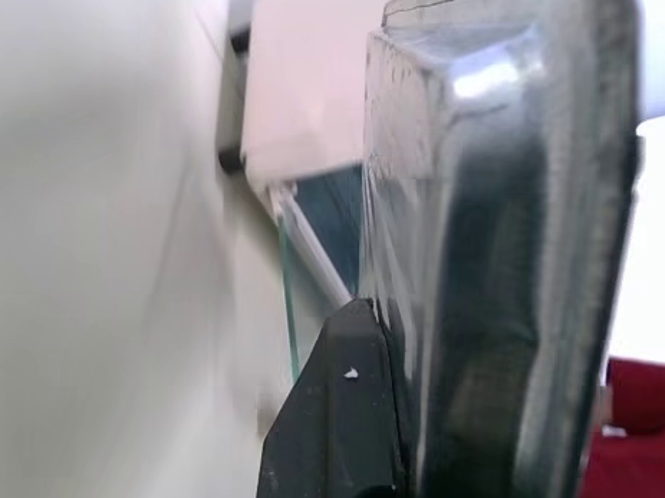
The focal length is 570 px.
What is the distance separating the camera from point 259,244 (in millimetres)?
373

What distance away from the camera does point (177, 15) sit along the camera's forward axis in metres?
0.329

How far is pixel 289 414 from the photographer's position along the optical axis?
65mm

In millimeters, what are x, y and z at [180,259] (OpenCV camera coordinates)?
(-72, 5, 267)

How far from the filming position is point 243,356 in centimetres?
31.1

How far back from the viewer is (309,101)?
0.342m

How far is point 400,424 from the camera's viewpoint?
0.200 feet

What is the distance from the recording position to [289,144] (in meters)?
0.334

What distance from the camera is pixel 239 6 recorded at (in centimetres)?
42.9

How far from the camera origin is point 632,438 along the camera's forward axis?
85.2cm

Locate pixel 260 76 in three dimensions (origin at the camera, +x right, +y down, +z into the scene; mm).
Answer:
(-46, -109, 365)

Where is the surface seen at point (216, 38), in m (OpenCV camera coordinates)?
(-0.077, -0.139, 0.378)
